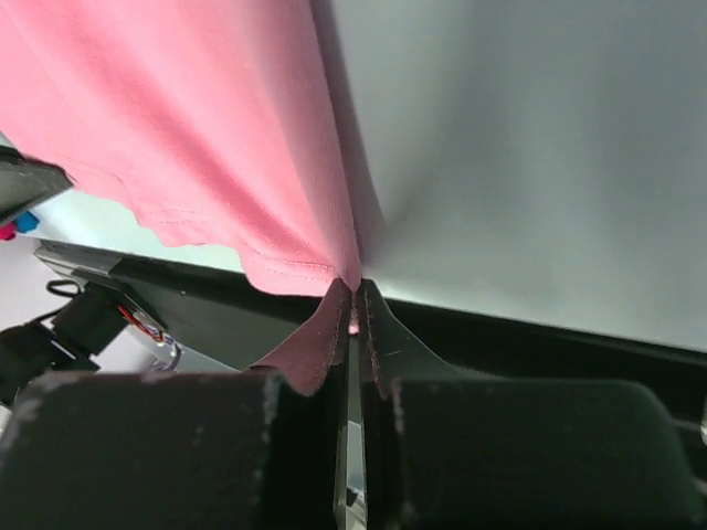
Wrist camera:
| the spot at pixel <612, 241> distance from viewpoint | 4 in |
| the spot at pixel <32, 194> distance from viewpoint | 10 in |
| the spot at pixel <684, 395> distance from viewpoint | 5 in |
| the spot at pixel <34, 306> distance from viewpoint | 27 in |
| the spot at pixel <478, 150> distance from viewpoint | 4 in |
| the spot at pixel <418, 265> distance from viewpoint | 6 in |
